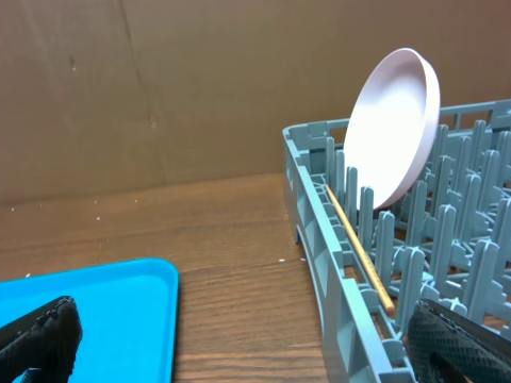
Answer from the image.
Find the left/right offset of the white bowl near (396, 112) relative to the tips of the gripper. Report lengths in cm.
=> 17.6 centimeters to the right
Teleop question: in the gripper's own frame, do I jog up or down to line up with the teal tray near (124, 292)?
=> down
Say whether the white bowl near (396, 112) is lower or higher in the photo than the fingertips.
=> higher
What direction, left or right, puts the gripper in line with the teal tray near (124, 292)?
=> left
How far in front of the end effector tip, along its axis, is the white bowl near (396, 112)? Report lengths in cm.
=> 33.2 centimeters
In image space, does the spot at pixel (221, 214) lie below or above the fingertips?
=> above
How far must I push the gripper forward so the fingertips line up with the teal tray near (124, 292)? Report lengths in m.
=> 0.229 meters
